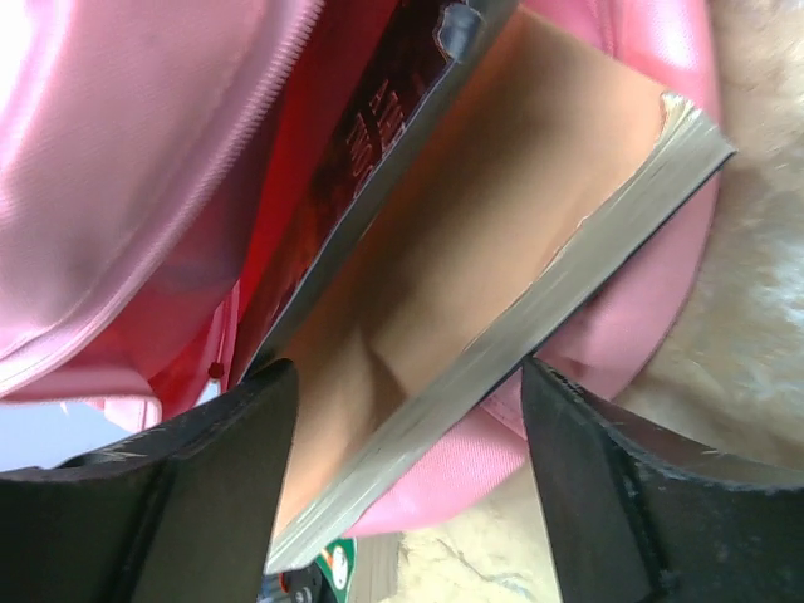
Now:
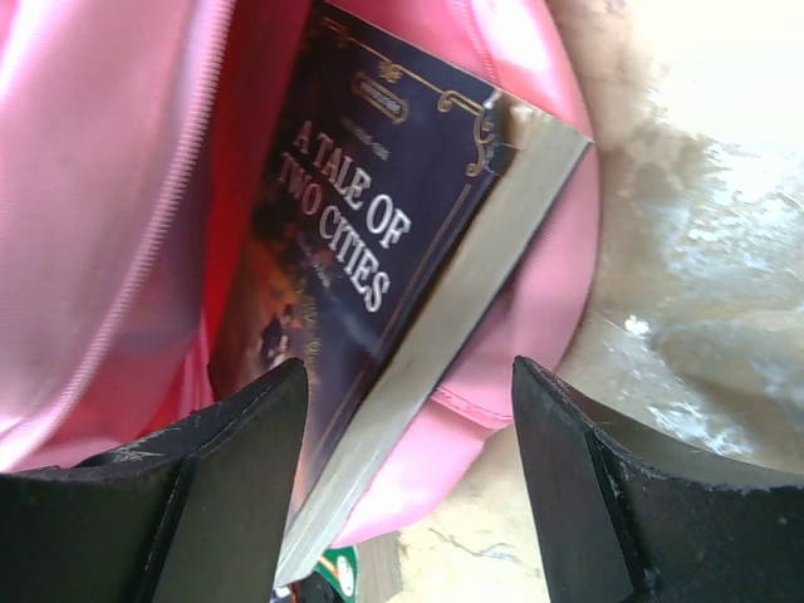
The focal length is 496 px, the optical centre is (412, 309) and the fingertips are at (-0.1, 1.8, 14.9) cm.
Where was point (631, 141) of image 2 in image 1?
[770, 164]
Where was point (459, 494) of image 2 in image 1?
[479, 511]
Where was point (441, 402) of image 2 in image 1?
[487, 409]
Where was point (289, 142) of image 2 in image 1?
[366, 102]
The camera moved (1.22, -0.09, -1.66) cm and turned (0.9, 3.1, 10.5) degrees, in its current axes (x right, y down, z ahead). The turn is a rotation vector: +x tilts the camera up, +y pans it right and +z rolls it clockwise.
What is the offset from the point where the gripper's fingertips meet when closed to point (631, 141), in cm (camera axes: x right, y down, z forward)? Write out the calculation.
In image 1: (770, 164)
Lens distortion: small
With the camera's turn undone = (770, 164) rotated by (-0.9, -3.1, -10.5) degrees = (699, 119)
Parallax in x = 699 - 631 = 68 px
Pixels from centre = 699 - 412 = 287 px
Depth = (focal length · move right - pixels from centre · move ahead) / parallax = (496 · 1.22 - 287 · (-1.66)) / 68 = (605.12 - (-476.42)) / 68 = 1081.54 / 68 = 15.9 cm
Right of the camera = (x - centre x) · depth / focal length = (631 - 412) · 15.9 / 496 = 7.0 cm
Down from the camera = (y - centre y) · depth / focal length = (141 - 309) · 15.9 / 496 = -5.4 cm
Offset = (right, down, depth) - fingertips = (7.0, -5.4, 15.9) - (-0.1, 1.8, 14.9) = (7.1, -7.2, 1.0) cm
If I closed now, would that point be between the fingertips? no
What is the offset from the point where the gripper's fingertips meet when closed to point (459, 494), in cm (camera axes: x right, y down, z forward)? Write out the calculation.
In image 1: (479, 511)
Lens distortion: small
With the camera's turn undone = (479, 511) rotated by (-0.9, -3.1, -10.5) degrees = (489, 505)
Parallax in x = 489 - 459 = 30 px
Pixels from centre = 489 - 412 = 77 px
Depth = (focal length · move right - pixels from centre · move ahead) / parallax = (496 · 1.22 - 77 · (-1.66)) / 30 = (605.12 - (-127.82)) / 30 = 732.94 / 30 = 24.4 cm
Right of the camera = (x - centre x) · depth / focal length = (459 - 412) · 24.4 / 496 = 2.3 cm
Down from the camera = (y - centre y) · depth / focal length = (494 - 309) · 24.4 / 496 = 9.1 cm
Offset = (right, down, depth) - fingertips = (2.3, 9.1, 24.4) - (-0.1, 1.8, 14.9) = (2.4, 7.3, 9.5) cm
If I closed now, would that point be between the fingertips? no
